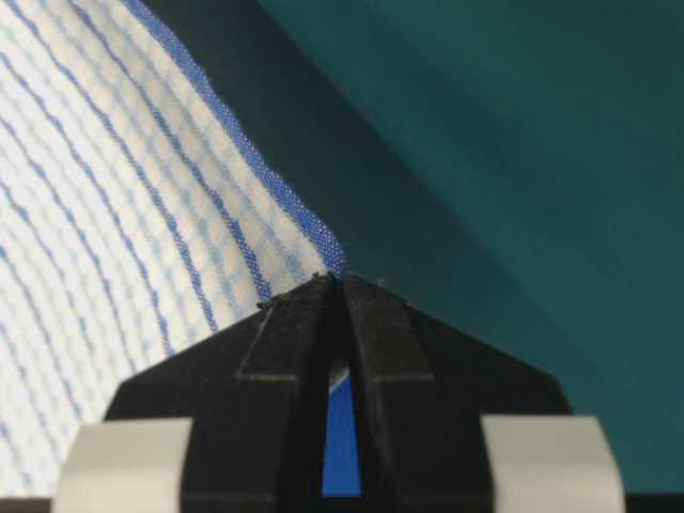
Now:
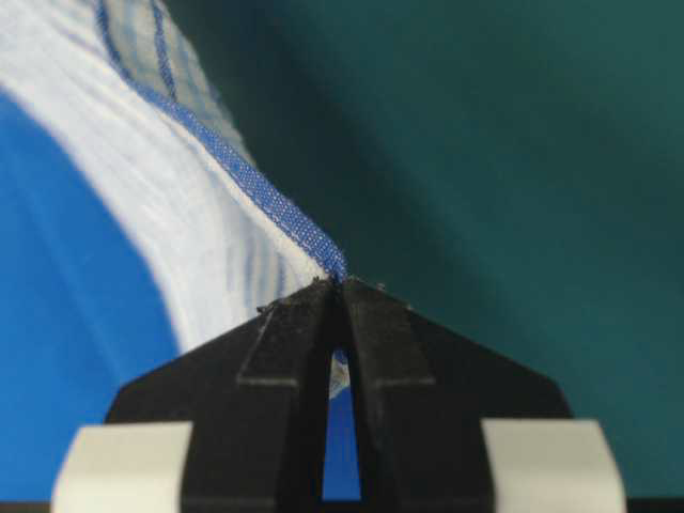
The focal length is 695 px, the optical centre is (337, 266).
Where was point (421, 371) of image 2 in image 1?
on the gripper
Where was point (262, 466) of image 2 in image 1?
on the gripper
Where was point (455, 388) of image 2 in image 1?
on the gripper
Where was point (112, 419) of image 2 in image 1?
on the gripper
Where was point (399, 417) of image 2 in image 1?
on the gripper
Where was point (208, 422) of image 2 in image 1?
on the gripper
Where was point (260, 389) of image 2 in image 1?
on the gripper
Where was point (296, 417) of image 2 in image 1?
on the gripper
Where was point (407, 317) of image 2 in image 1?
on the gripper
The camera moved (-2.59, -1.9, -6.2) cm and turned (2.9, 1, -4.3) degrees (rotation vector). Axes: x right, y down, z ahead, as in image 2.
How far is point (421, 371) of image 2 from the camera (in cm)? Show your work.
In image 1: it moves with the camera, so can't triangulate
Estimated depth ≈ 9.3 cm
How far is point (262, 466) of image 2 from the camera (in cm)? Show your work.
In image 1: it moves with the camera, so can't triangulate
Estimated depth ≈ 7.7 cm
